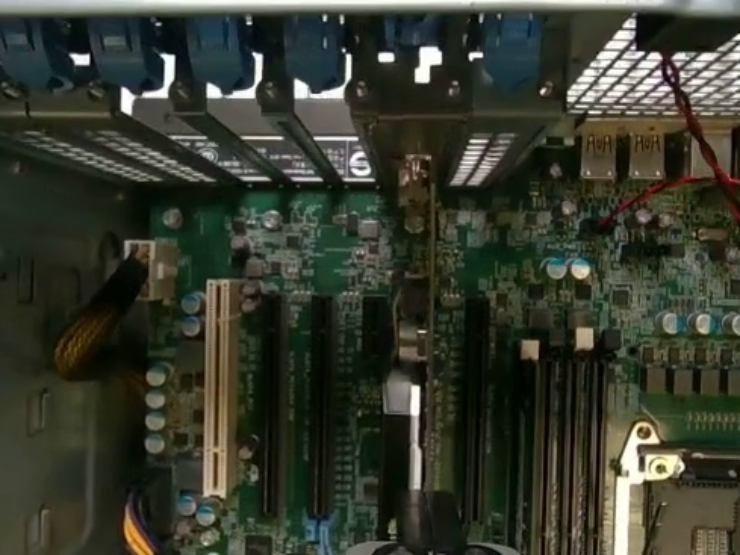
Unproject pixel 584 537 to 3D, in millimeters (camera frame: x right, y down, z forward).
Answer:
(86, 104, 235)

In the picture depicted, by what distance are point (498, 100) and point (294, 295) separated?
0.137 meters

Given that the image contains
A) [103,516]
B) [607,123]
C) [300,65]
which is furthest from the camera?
[103,516]

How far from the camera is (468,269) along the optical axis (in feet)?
0.793

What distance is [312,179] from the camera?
0.236 meters

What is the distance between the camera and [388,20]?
12.7 centimetres

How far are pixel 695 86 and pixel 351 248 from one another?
134 mm

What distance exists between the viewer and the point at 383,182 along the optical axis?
0.225m

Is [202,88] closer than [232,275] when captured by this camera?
Yes

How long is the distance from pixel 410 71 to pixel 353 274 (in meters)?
0.121

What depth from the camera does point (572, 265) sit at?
0.231 metres

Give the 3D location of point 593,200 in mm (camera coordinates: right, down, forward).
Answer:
(90, -31, 237)

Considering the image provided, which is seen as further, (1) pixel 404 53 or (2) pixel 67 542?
(2) pixel 67 542

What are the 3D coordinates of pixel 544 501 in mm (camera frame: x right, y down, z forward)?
(70, 90, 236)

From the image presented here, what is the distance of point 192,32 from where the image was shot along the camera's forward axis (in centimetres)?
12.1

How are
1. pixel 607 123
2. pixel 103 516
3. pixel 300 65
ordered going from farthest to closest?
pixel 103 516, pixel 607 123, pixel 300 65

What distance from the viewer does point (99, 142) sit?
0.166m

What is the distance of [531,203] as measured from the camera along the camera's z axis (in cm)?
24.0

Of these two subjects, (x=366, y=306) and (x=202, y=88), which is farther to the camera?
(x=366, y=306)

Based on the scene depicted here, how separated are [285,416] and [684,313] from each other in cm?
16.6

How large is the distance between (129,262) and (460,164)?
0.116 meters

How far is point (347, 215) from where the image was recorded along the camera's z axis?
0.802 feet

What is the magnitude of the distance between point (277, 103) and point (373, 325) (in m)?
0.122
